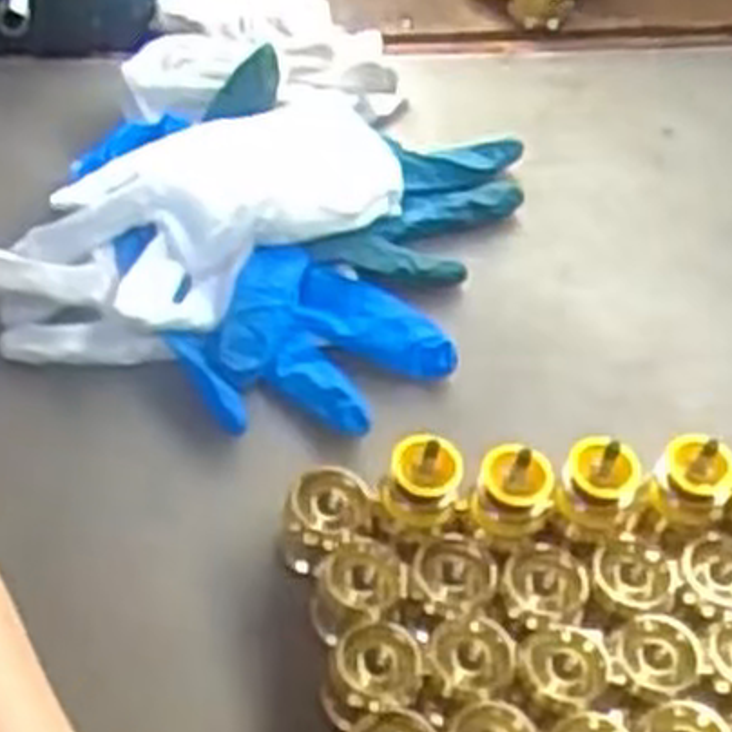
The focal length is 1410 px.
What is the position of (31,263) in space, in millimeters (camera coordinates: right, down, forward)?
(-134, -41, 558)

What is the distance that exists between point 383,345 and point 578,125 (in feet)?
0.572

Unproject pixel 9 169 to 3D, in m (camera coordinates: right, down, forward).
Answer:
(-0.161, -0.089, 0.630)

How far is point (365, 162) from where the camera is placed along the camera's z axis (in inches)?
24.07

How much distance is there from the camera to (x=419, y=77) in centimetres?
69.4

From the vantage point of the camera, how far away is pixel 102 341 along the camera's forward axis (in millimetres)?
561

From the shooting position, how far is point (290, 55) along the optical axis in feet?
2.193

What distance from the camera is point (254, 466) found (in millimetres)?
535

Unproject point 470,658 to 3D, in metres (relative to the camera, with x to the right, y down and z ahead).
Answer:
(0.035, 0.099, 0.478)

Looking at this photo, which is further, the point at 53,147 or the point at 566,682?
the point at 53,147

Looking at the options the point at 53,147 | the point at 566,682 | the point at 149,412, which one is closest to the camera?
the point at 566,682

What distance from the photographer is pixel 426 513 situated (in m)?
0.504

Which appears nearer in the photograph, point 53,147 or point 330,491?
point 330,491

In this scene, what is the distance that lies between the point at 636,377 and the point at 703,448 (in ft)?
0.289

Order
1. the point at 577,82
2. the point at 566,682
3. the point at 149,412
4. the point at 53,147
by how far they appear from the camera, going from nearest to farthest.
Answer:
the point at 566,682
the point at 149,412
the point at 53,147
the point at 577,82

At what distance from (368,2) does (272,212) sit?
203 mm

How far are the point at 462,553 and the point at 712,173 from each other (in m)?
0.254

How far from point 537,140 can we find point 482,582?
0.248 m

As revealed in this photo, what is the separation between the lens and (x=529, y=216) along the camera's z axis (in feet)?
2.116

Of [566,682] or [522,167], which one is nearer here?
[566,682]

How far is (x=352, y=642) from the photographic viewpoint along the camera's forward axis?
0.475 metres

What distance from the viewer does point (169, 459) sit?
537mm

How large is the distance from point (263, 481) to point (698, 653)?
0.542 feet
